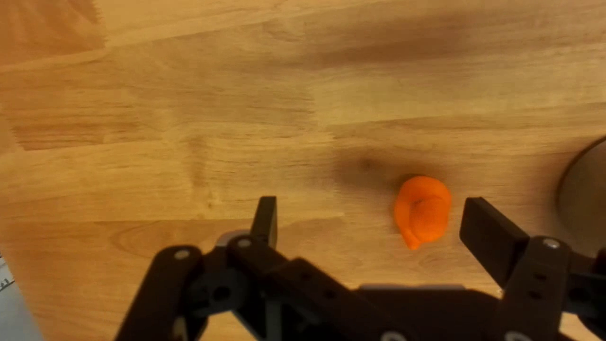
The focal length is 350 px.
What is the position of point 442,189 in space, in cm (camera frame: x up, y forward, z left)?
(-1.2, 23.8, -9.4)

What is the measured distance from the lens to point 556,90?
0.699ft

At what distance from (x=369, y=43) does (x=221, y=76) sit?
109mm

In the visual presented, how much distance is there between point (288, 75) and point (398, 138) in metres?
0.090

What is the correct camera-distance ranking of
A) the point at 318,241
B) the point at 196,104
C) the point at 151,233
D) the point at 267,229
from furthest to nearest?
1. the point at 151,233
2. the point at 318,241
3. the point at 196,104
4. the point at 267,229

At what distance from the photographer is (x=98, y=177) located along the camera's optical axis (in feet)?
1.049

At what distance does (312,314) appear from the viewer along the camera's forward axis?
0.261ft

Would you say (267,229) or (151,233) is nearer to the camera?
(267,229)

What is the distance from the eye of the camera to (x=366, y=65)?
9.13 inches

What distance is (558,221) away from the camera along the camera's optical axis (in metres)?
0.242

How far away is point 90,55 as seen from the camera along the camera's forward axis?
0.275m

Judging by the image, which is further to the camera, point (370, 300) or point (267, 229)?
point (267, 229)

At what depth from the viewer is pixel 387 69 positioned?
0.755ft

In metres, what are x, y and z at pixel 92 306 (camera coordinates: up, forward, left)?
(-0.151, 0.392, 0.240)

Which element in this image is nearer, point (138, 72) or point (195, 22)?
point (195, 22)

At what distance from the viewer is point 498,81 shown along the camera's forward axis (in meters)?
0.218

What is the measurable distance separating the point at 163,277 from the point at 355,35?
191 millimetres

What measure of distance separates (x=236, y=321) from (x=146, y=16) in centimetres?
28.5

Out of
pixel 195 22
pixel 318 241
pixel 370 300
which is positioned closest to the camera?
pixel 370 300

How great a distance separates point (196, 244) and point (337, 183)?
150mm

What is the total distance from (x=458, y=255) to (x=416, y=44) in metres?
0.160

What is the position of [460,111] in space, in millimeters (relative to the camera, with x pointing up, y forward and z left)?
(40, 229, -103)

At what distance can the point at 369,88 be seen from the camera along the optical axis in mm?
237
